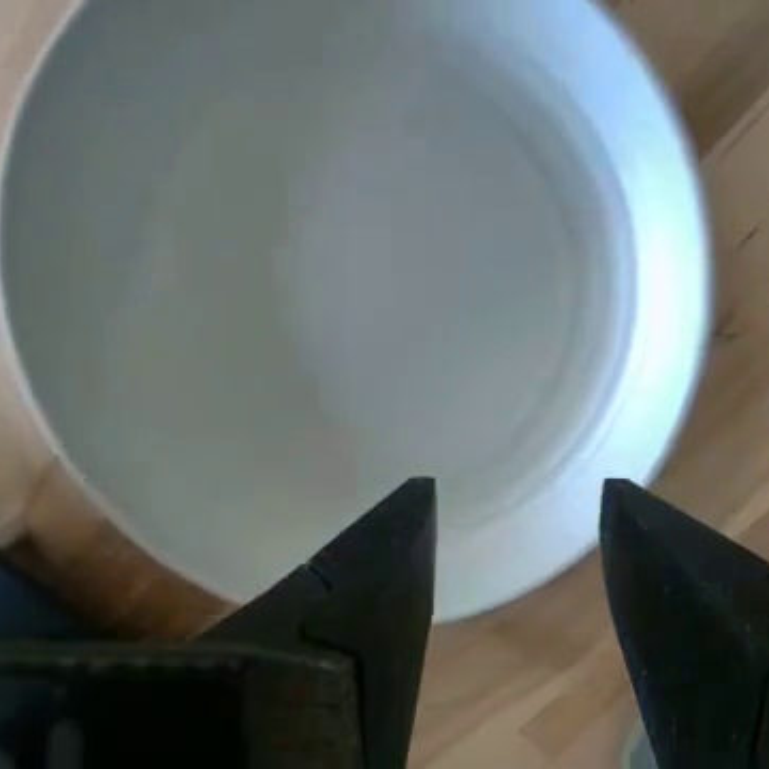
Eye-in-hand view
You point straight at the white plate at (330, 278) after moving 0.051 metres left and 0.016 metres up.
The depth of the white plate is 0.209 metres.
